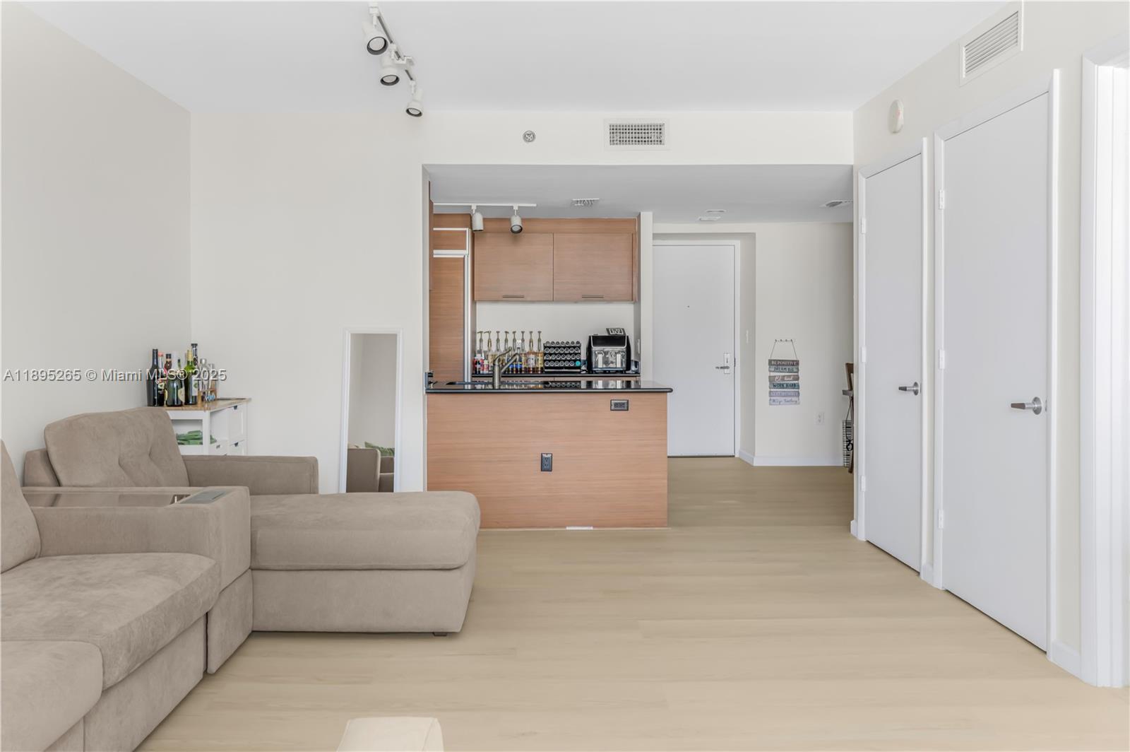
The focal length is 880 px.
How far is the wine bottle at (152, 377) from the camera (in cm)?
502.0
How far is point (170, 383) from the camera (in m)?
5.022
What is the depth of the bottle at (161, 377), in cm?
498.0
